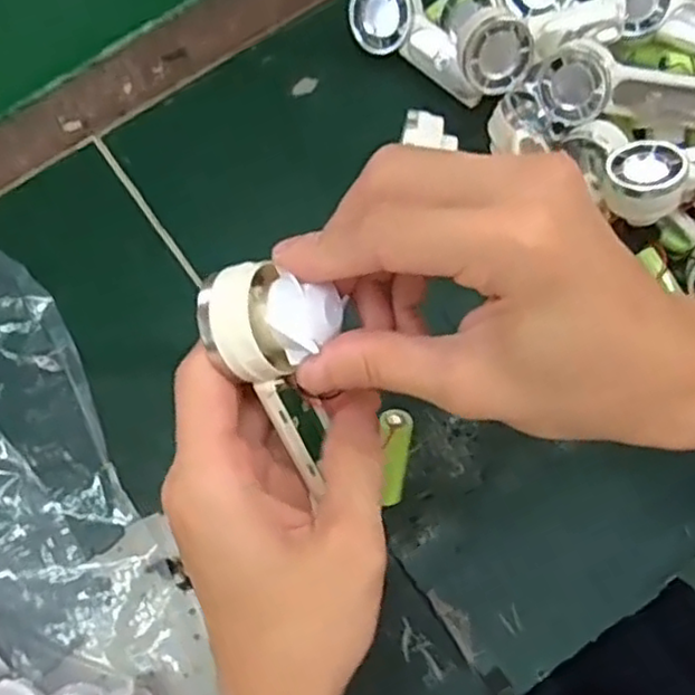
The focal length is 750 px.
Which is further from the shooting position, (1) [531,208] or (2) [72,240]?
(2) [72,240]

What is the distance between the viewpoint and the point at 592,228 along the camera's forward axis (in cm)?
21.9

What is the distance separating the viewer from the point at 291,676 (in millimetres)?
216

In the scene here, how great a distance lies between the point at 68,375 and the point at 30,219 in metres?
0.10

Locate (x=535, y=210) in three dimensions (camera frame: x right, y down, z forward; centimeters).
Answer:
(5.1, -3.5, 20.3)

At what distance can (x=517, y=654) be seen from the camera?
1.179 ft

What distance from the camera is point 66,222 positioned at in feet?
1.49

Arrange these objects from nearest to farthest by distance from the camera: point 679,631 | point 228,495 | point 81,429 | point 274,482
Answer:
point 228,495, point 274,482, point 81,429, point 679,631

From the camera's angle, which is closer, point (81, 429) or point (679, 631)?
point (81, 429)

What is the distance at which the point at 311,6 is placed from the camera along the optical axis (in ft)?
1.59

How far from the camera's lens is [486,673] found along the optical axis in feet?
1.17

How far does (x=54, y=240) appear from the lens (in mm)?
448

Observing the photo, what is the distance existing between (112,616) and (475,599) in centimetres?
18.8

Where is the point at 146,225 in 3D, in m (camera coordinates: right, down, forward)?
(-0.114, -0.067, 0.453)

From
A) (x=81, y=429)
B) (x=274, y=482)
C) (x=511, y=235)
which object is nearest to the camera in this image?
(x=511, y=235)

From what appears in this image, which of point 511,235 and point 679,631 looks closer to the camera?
point 511,235

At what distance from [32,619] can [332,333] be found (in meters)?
0.25

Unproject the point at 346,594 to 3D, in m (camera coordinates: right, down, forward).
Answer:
(0.000, 0.079, 0.228)

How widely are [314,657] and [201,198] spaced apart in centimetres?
30.9

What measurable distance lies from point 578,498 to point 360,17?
0.31 meters

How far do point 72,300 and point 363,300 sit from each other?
0.776 ft

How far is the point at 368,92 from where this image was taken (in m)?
0.47

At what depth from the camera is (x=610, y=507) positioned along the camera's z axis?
0.38m
